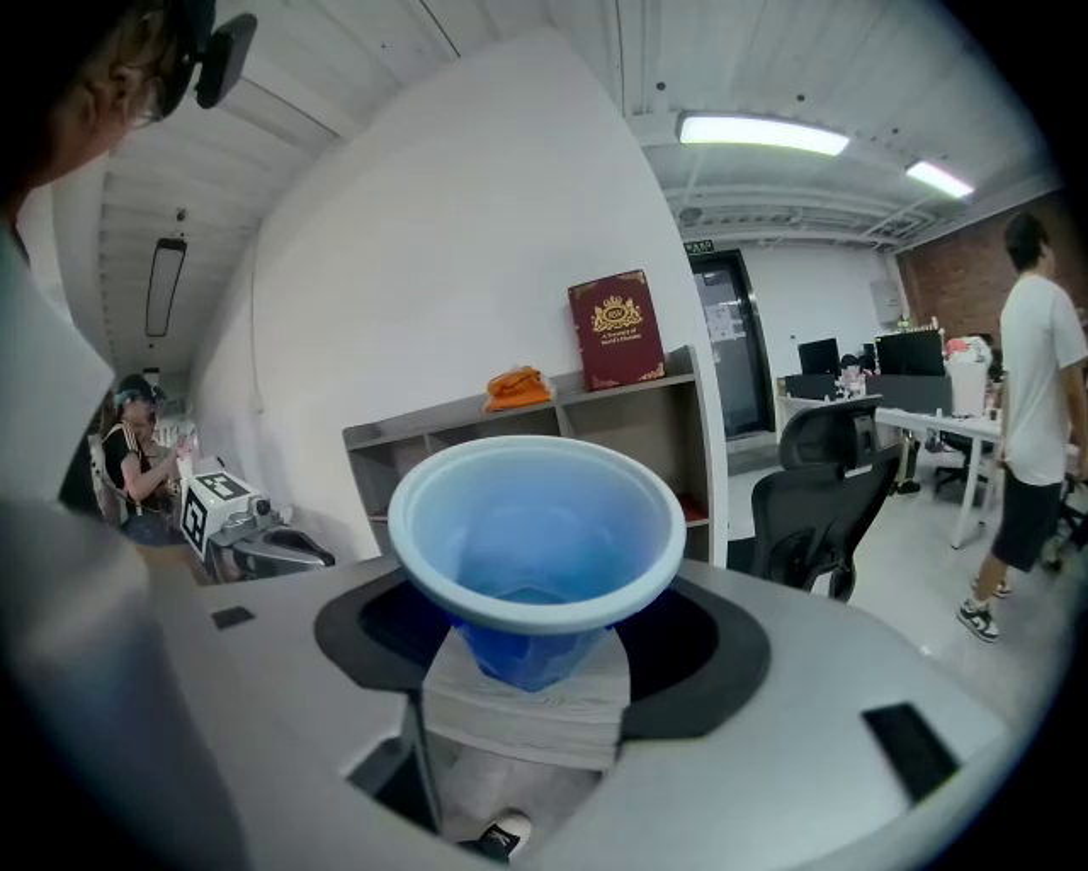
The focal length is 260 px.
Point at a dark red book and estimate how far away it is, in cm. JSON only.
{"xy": [616, 332], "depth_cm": 47.7}
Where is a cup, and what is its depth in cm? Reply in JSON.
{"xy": [534, 541], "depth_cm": 9.9}
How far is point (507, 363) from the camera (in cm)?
60.9
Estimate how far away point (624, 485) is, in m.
0.08
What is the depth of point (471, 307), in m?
0.61
